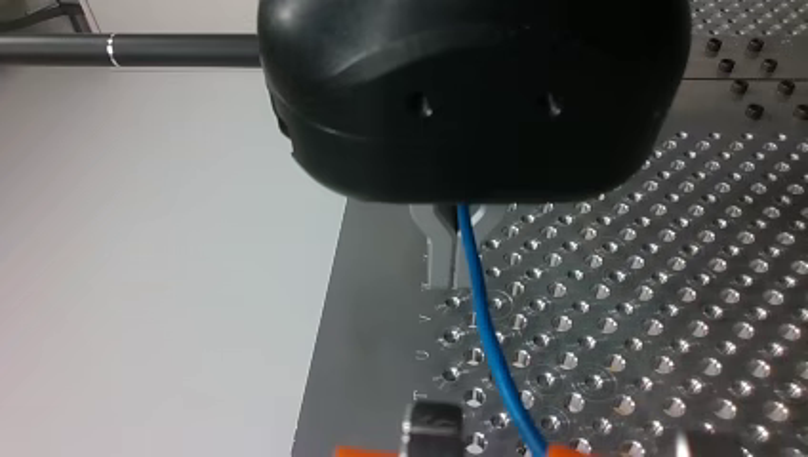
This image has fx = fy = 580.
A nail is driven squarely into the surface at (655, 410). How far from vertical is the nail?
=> Approx. 0 degrees
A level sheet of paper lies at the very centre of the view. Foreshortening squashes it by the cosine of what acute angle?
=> Approx. 47 degrees
